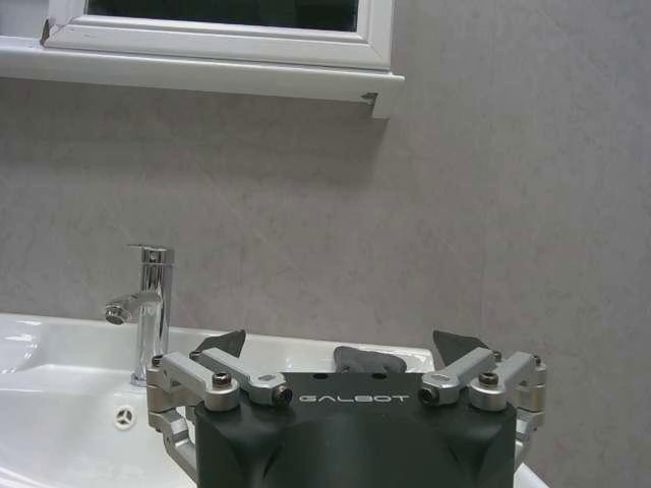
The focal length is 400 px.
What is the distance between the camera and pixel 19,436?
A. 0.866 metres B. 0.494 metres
B
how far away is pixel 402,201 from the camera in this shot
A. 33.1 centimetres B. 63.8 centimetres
B
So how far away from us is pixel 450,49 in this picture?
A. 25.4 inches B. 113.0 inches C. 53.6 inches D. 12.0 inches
A
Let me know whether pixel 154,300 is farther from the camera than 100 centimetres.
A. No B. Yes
A
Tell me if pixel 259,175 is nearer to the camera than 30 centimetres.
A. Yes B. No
B
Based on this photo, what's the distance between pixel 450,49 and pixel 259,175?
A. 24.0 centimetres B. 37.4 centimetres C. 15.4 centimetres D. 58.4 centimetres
B
